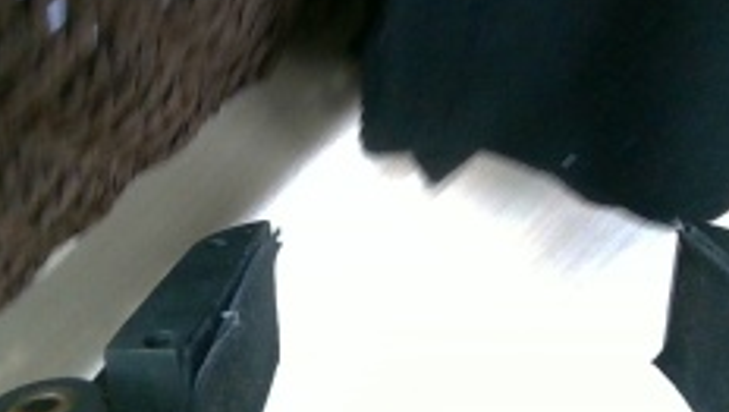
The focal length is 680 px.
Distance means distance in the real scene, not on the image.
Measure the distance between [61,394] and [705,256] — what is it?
0.08 meters

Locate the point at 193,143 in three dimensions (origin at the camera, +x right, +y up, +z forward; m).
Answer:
(-0.042, 0.015, 0.172)

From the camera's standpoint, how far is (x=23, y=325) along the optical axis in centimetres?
17.2

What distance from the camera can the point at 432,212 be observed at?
178 millimetres

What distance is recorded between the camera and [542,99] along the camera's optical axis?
0.13 metres

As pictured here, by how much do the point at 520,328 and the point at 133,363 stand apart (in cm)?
13.1

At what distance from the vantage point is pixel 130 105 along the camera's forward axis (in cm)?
12.6

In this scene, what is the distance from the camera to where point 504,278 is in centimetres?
18.0

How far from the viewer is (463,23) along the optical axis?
12.7cm

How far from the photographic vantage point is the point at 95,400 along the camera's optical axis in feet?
0.22

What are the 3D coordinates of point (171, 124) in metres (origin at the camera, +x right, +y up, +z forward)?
(-0.041, 0.017, 0.149)

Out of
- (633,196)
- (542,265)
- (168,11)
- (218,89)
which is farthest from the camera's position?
(542,265)

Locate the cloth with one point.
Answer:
(683, 23)

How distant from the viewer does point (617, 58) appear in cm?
11.6

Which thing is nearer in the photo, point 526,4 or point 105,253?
point 526,4

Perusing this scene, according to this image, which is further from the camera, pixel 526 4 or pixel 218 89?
pixel 218 89

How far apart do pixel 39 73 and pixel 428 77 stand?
0.06m

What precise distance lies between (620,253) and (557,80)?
7.7 cm
